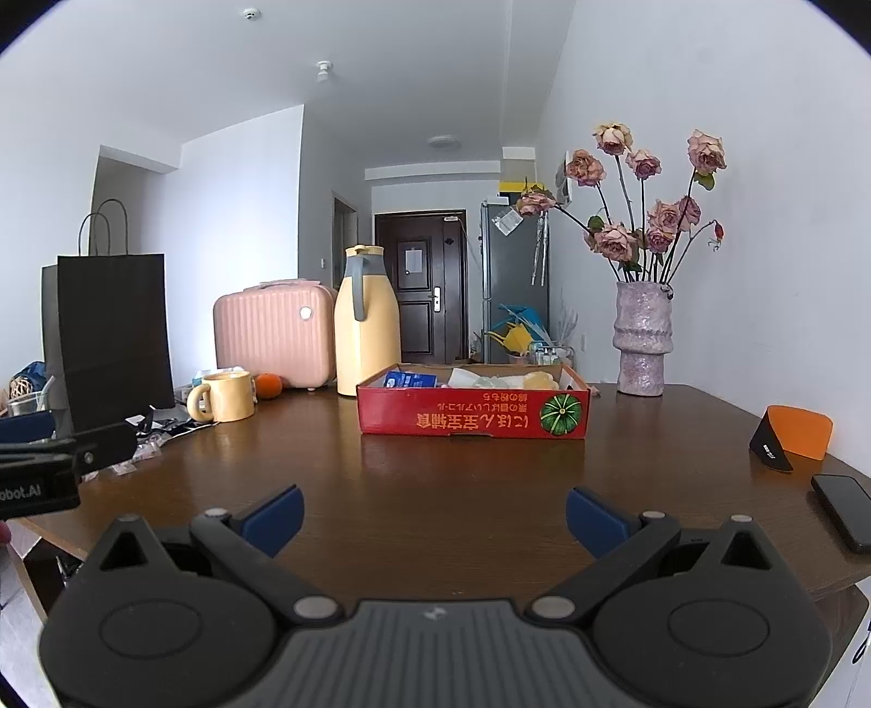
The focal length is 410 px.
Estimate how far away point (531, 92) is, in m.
2.35
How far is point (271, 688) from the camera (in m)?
0.04
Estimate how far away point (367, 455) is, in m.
0.49
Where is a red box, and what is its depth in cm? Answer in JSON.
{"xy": [388, 412], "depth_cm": 55.7}
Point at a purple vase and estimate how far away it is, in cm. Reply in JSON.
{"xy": [642, 325], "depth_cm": 73.1}
